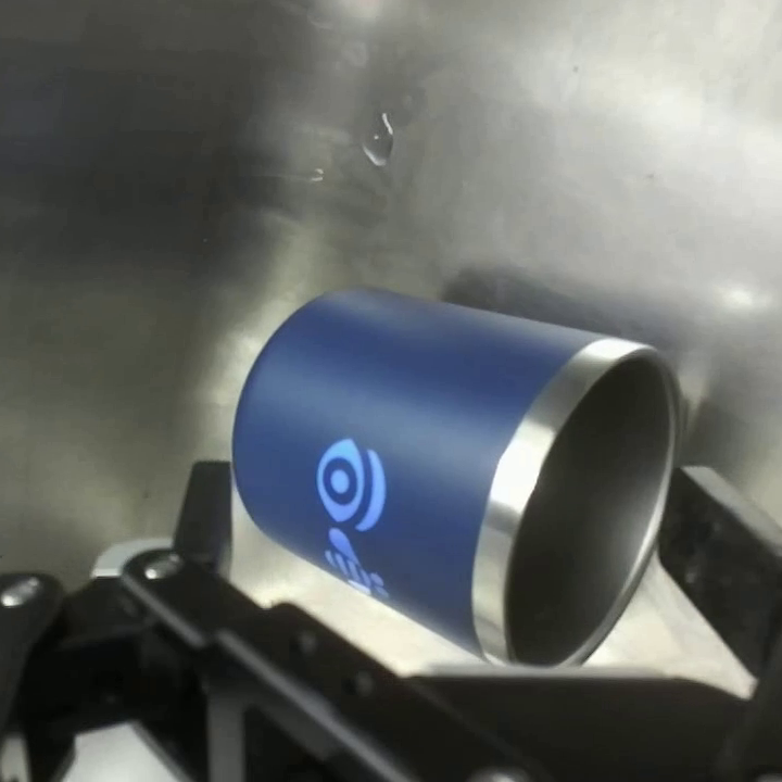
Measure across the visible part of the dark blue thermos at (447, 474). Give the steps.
Physical size ~ 9.1 cm
Edge pixels: (417, 621), (482, 311)
Size in the image = sqrt((482 - 417)**2 + (621 - 311)**2) = 317 px
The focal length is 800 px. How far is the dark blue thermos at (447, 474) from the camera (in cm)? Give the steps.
Depth = focal length * physical size / size in the image = 800 * 9.1 / 317 = 23.0 cm
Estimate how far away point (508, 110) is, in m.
0.264
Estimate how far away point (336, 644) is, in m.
0.091
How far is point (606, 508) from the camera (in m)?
0.231
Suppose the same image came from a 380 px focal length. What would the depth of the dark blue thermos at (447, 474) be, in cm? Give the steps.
Depth = focal length * physical size / size in the image = 380 * 9.1 / 317 = 10.9 cm
